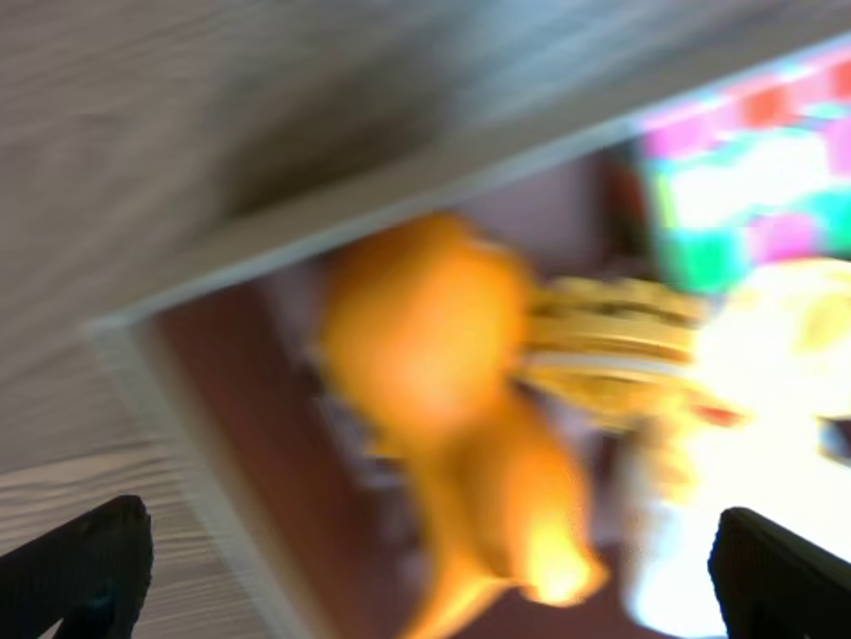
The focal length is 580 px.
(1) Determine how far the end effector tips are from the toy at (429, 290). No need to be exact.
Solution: 7 cm
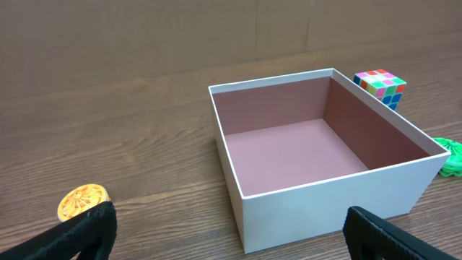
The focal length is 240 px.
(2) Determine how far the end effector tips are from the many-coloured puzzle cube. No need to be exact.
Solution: 39 cm
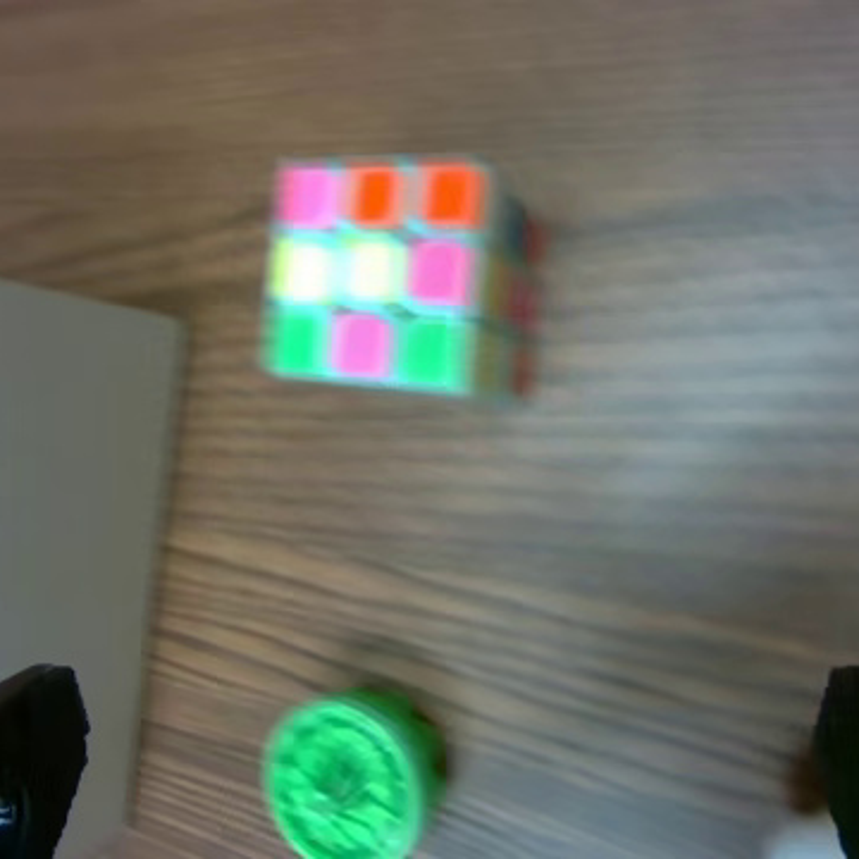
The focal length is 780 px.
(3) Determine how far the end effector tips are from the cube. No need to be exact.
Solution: 12 cm
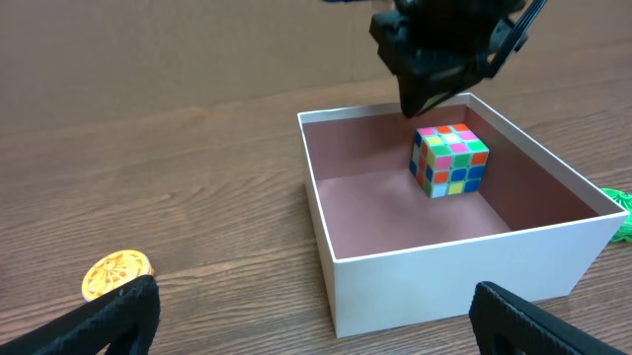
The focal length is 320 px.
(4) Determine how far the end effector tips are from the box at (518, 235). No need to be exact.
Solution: 15 cm
